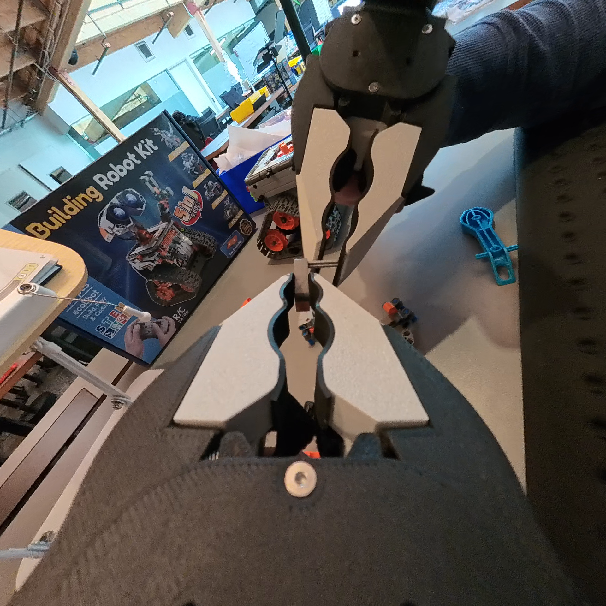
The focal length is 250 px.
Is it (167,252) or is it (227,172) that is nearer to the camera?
(167,252)

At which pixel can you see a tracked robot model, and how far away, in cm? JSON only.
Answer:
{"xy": [278, 212], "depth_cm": 33.8}

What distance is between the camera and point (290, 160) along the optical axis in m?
0.30

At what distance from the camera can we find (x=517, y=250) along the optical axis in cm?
20.3

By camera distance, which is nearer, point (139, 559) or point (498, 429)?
point (139, 559)

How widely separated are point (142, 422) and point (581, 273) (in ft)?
0.78

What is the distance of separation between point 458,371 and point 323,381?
148 millimetres

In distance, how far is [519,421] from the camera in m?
0.15

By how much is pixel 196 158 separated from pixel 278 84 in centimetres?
294.3

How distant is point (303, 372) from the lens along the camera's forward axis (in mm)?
242

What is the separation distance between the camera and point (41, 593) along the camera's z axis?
0.04 metres

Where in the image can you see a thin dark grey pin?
(322, 261)

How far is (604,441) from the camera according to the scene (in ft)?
0.37

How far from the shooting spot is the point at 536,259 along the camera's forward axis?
181mm

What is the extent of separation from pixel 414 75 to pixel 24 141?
778.4 centimetres

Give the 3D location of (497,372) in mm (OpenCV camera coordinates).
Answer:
(127, 45, 165)

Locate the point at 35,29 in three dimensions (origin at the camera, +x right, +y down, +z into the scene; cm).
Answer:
(-415.4, -424.7, 395.3)

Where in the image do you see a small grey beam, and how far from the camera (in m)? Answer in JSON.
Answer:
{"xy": [300, 288], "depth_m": 0.137}

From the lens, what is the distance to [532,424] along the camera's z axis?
5.28 inches

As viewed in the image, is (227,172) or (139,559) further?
(227,172)

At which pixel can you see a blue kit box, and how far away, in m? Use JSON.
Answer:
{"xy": [132, 229], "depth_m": 0.359}
